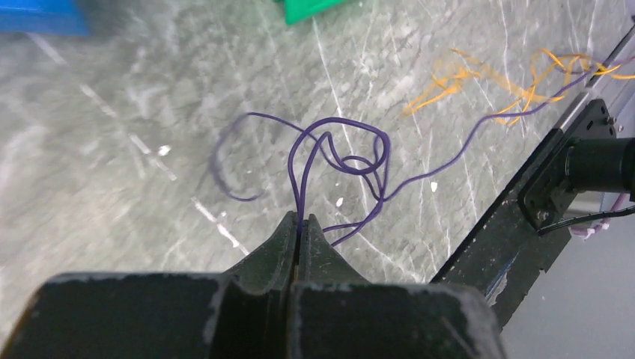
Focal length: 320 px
**Question:** How far is the spot at (x=558, y=206) to the spot at (x=608, y=132) in centimeters? Roughly is fine. Digits only.
**Answer:** 14

**Question:** Can you tell how far the spot at (x=558, y=206) is from the camera in centimeters? Roughly is fine. Digits only.
**Answer:** 39

**Question:** For this image, determine the depth of the spot at (x=145, y=159). Give it in centimeters. Roughly is fine. Digits only.
**Answer:** 22

**Question:** Ranking the spot at (x=266, y=27) and the spot at (x=539, y=226) by distance from the camera, which comes out farther?
**Answer:** spot at (x=539, y=226)

**Question:** which is nearer, the spot at (x=608, y=132) or the spot at (x=375, y=39)
**Answer:** spot at (x=375, y=39)

**Question:** How far into the scene is the spot at (x=410, y=143), counting from the camera in centimeters? Roughly is fine. Digits only.
**Answer:** 31

